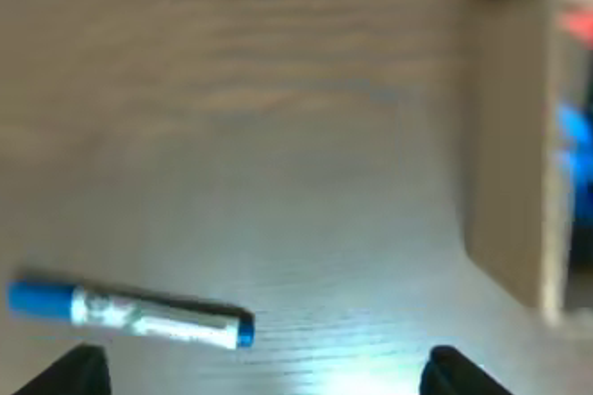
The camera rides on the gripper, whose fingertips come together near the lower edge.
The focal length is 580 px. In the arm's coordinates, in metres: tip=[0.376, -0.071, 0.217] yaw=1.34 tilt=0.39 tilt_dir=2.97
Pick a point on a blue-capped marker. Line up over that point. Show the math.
Blue-capped marker: pixel (66, 302)
Spot straight below the gripper: (268, 206)
Error right in the picture ≈ -0.111 m
Error up in the picture ≈ -0.055 m
Picture right, in the arm's axes = (cos(yaw), sin(yaw)) = (cos(1.34), sin(1.34)) = (0.229, 0.973)
Picture up, in the arm's axes = (-sin(yaw), cos(yaw)) = (-0.973, 0.229)
Move = error right × picture right + error up × picture up = -0.111 × (0.229, 0.973) + (-0.055) × (-0.973, 0.229) = (0.028, -0.121) m
New position = tip + move = (0.376, -0.071) + (0.028, -0.121) = (0.404, -0.192) m
Distance to move = √(0.028² + (-0.121)²) = 0.124 m
Lined up before moving (within 0.02 m)? 0.124 ≥ 0.02, so no
